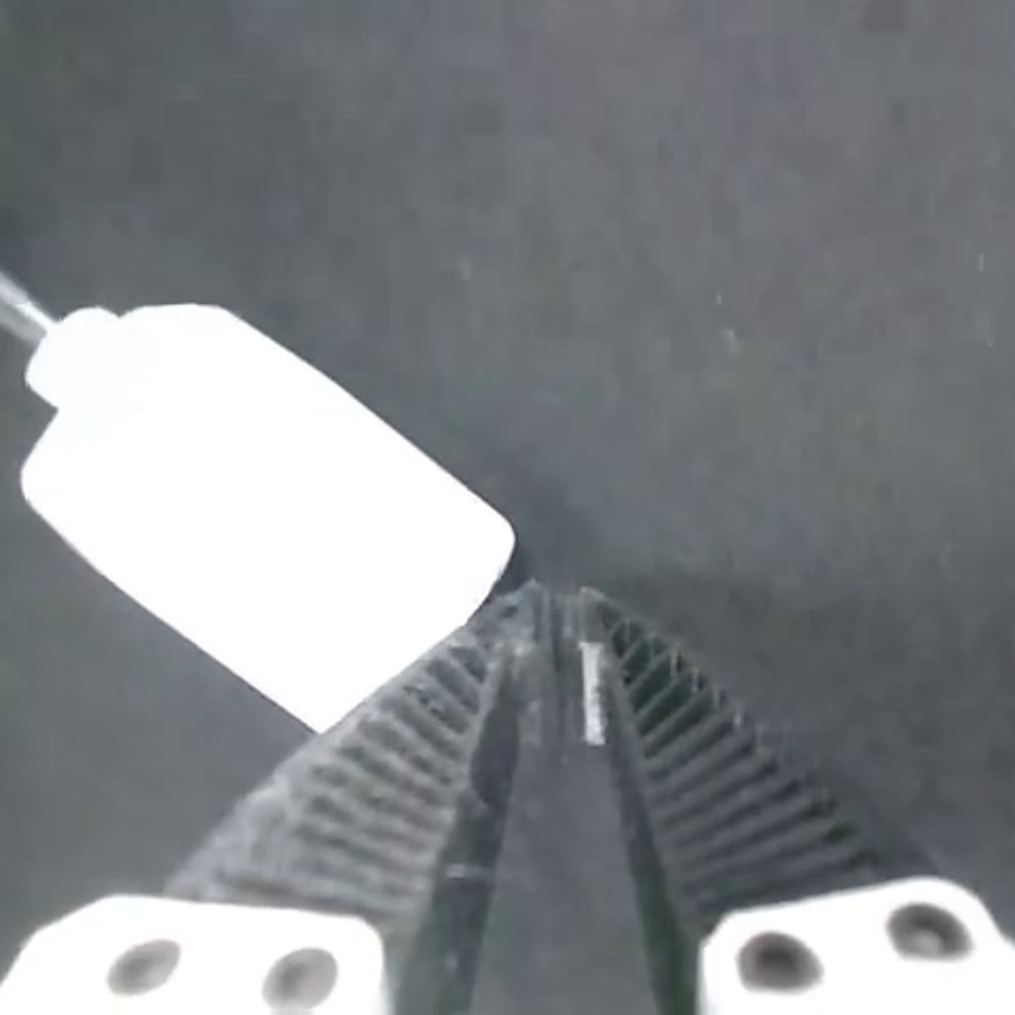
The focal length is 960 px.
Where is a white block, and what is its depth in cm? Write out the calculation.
Position in the image: (259, 508)
Edges: (39, 350), (438, 639)
Span in the image = √((438 - 39)² + (639 - 350)²) = 493 px
Actual span ≈ 6.0 cm
Distance = focal length · actual span / span in the image = 960 · 6.0 / 493 = 11.7 cm
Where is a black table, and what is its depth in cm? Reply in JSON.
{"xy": [912, 316], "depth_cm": 11.7}
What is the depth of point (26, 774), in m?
0.133
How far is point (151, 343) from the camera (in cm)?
11.6
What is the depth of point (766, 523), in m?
0.123
